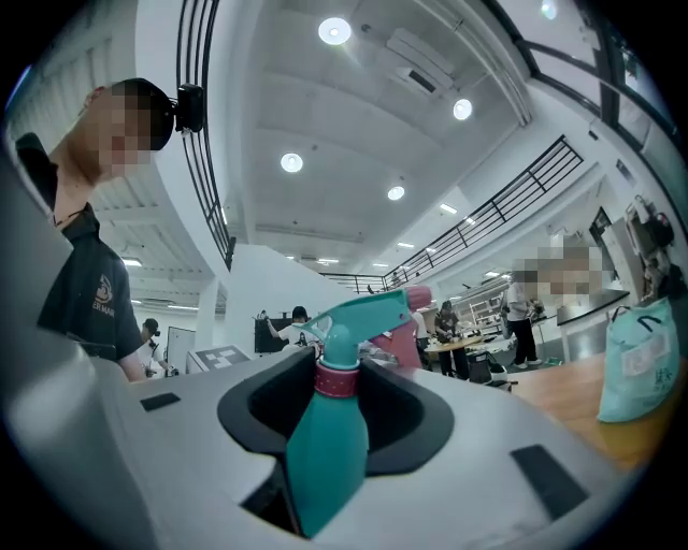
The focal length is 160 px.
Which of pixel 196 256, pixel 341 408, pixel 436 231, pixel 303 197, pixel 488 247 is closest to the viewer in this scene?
pixel 341 408

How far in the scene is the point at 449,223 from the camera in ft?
16.180

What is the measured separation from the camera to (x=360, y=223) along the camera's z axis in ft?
17.161

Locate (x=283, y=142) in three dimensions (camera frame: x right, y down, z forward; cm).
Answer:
(-123.1, -279.0, 285.3)

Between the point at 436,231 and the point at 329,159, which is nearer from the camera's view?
the point at 329,159

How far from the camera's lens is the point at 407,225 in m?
5.225

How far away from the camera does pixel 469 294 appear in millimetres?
3700

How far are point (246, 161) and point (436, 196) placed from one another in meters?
5.187

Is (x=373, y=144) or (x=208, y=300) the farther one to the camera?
(x=373, y=144)

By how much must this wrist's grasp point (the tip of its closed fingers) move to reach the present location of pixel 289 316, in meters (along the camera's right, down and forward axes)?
(-0.978, 0.827, 2.912)

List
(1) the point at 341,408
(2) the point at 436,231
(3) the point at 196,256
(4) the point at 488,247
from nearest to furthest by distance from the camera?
1. (1) the point at 341,408
2. (3) the point at 196,256
3. (4) the point at 488,247
4. (2) the point at 436,231

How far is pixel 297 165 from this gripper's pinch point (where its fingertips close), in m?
3.900

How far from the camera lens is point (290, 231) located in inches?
206.69

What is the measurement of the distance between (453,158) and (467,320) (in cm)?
426.4

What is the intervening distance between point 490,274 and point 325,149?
5321mm

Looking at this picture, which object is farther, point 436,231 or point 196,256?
point 436,231

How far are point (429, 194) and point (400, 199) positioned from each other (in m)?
0.912

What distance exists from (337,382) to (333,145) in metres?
4.145

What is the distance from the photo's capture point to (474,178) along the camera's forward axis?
309.3 centimetres

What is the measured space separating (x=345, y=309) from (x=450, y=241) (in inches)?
195.18

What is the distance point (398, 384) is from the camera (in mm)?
65

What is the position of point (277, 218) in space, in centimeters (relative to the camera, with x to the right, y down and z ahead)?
(-194.5, -164.4, 474.5)

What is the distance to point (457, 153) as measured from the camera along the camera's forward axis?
9.869ft

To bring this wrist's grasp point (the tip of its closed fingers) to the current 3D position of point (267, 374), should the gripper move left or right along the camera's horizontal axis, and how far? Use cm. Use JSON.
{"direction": "left", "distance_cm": 2.8}

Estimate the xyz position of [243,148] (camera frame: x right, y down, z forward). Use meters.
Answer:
(-2.009, -2.548, 2.591)

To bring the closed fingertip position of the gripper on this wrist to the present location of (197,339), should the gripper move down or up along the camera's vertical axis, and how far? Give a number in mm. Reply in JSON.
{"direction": "down", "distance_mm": 968}

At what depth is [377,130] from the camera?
9.238 feet
